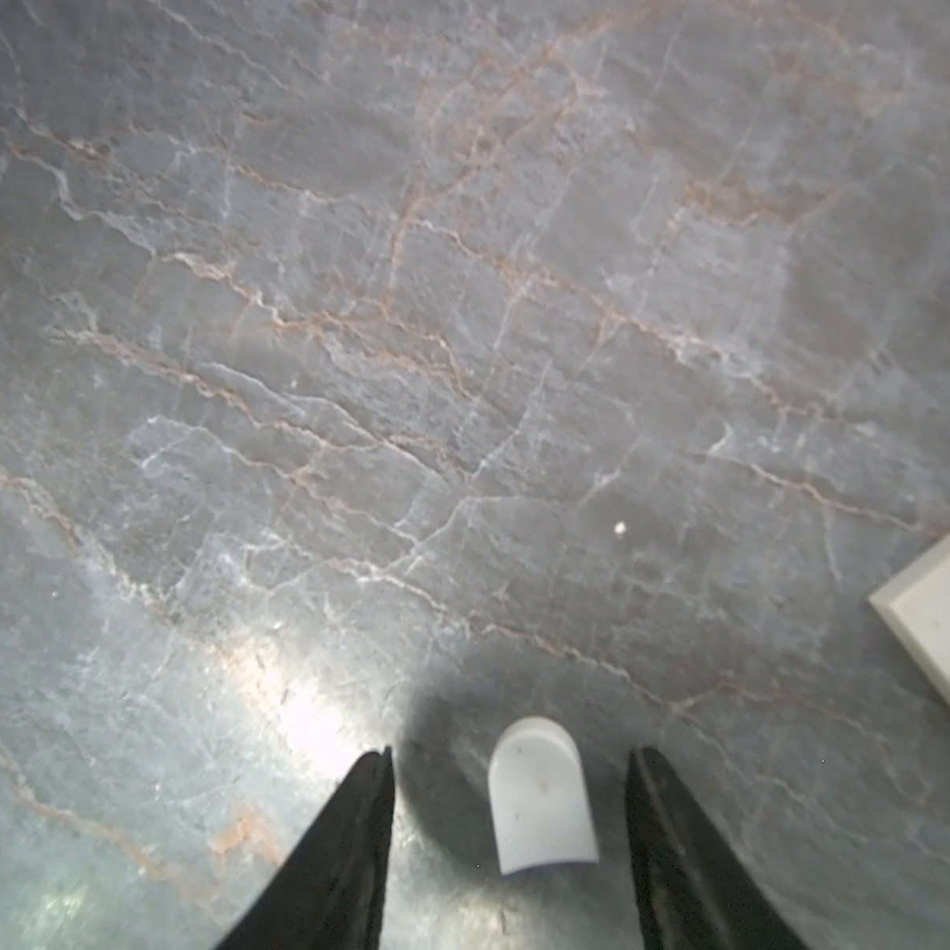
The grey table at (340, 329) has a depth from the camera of 11 centimeters.
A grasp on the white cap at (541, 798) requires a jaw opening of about 2 centimeters.
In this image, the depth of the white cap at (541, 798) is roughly 9 centimeters.
